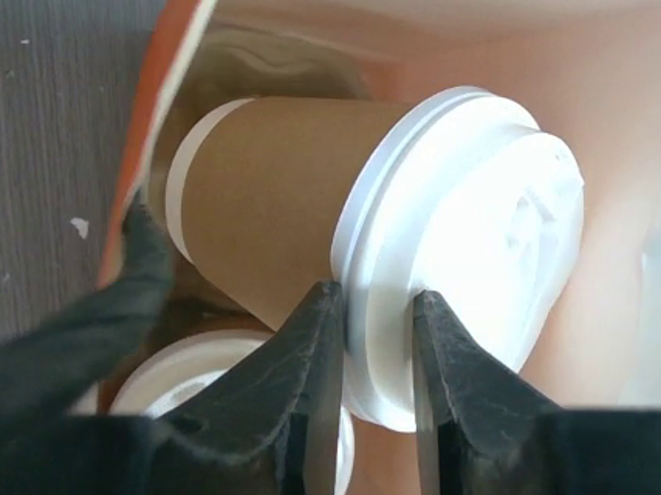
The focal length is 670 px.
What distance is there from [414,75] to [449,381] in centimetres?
22.6

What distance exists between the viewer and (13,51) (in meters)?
0.282

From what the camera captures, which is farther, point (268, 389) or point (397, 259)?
point (397, 259)

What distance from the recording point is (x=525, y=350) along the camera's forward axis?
0.591 ft

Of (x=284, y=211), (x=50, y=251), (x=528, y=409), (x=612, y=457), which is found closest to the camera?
(x=612, y=457)

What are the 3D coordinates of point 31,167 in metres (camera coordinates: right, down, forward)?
(-0.127, -0.034, 0.297)

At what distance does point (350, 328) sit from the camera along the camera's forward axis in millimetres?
143

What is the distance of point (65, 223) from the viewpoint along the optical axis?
0.311 m

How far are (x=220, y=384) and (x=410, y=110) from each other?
0.086m

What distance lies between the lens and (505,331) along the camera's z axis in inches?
6.74

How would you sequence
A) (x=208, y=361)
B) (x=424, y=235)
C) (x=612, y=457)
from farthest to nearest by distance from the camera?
1. (x=208, y=361)
2. (x=424, y=235)
3. (x=612, y=457)

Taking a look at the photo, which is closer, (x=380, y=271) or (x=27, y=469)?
(x=27, y=469)

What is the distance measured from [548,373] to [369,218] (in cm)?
10.4

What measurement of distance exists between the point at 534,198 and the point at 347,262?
0.176 feet

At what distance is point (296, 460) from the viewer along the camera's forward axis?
0.073 meters

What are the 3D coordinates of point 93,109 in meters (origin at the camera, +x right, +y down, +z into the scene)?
(-0.106, -0.063, 0.310)

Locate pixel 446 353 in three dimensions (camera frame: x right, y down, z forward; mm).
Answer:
(18, 16, 100)

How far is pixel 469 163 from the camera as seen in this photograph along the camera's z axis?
0.148m

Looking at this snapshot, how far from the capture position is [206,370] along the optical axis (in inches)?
10.23

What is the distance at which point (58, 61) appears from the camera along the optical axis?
0.295 m

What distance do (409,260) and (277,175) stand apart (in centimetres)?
4.9

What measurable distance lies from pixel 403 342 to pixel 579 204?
70 millimetres

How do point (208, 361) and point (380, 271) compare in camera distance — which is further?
point (208, 361)
